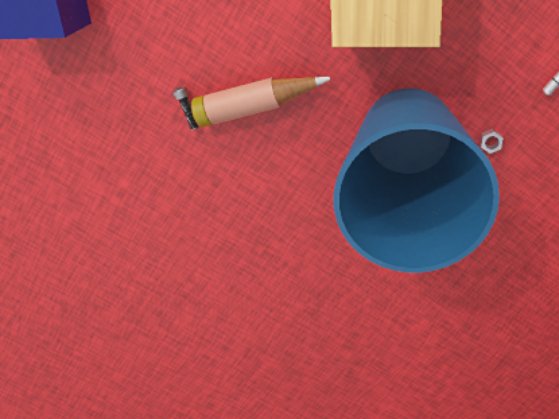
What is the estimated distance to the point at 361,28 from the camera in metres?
0.345

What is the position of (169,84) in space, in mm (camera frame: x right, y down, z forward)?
(-67, -78, 433)

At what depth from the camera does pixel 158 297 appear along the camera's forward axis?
1.669 ft

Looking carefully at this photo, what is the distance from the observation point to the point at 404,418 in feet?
1.753

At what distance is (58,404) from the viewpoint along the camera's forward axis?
1.871ft

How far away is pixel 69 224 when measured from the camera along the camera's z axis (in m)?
0.490

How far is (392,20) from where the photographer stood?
0.341m

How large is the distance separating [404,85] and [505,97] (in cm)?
6.4

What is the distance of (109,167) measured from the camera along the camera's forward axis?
46.5 centimetres

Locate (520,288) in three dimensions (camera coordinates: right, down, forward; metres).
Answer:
(0.175, 0.057, 0.466)

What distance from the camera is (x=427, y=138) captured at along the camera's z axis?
1.381 feet
